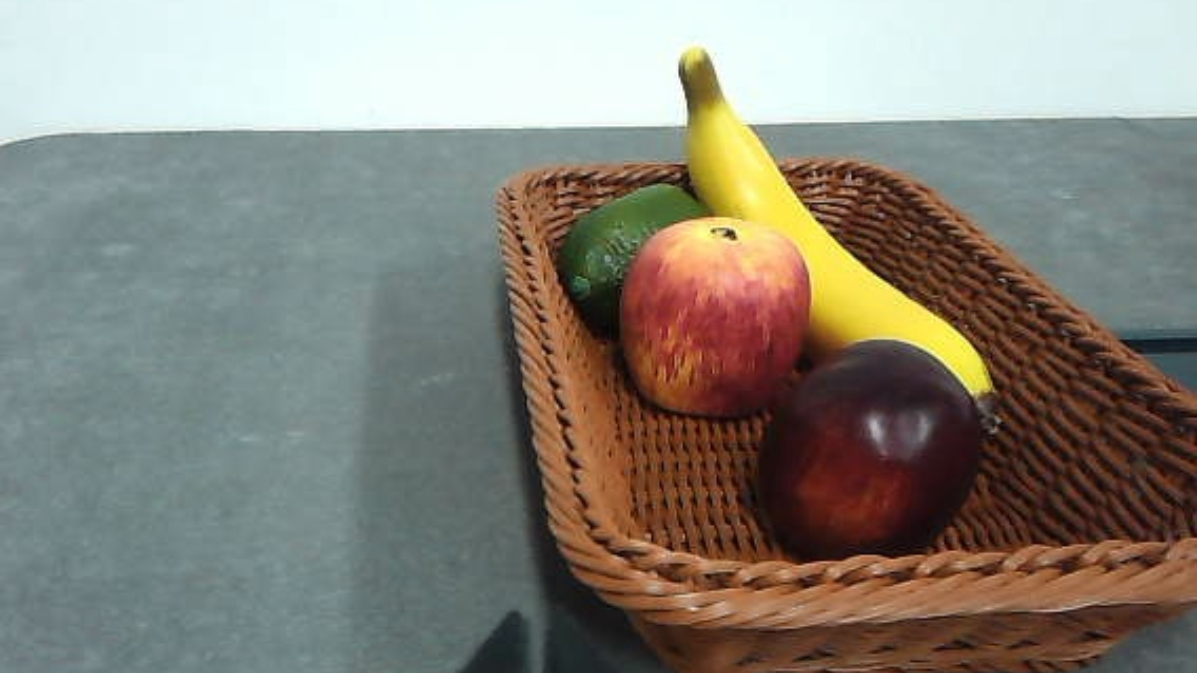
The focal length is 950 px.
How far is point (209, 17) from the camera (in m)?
0.65
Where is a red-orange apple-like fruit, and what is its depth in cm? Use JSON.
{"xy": [717, 292], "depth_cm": 32.8}
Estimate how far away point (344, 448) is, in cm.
36.4
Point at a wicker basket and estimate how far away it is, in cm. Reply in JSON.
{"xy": [1067, 549], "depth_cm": 22.6}
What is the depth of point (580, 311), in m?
0.40
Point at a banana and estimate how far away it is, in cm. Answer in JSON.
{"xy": [736, 176], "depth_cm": 41.1}
